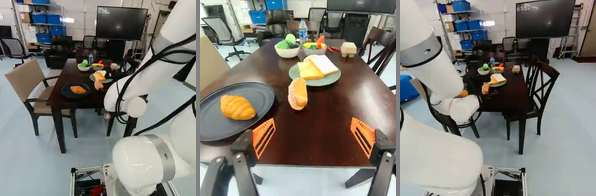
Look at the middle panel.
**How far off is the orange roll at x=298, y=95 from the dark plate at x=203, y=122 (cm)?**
I get 28.6 centimeters.

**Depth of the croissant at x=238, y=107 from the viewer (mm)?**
276 millimeters.

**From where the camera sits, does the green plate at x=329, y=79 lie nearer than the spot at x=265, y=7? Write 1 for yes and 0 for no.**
1

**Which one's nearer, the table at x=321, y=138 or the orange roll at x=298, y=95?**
Should be the table.

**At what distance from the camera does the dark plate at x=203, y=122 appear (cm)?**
About 31.6 centimeters from the camera.

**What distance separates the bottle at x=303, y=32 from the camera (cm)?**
Close to 63.7 centimeters.

